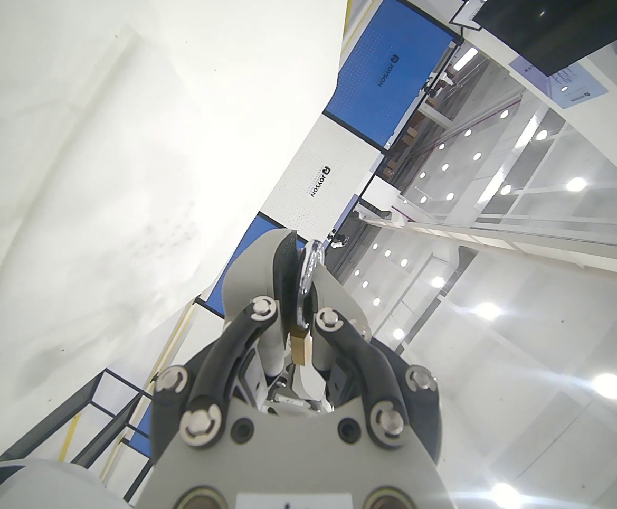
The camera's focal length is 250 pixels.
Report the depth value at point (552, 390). approximately 4299 millimetres
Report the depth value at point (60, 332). approximately 190 millimetres
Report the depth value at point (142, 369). approximately 3137 millimetres
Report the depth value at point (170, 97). approximately 154 millimetres
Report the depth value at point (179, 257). approximately 335 millimetres
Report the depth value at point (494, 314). approximately 6122 millimetres
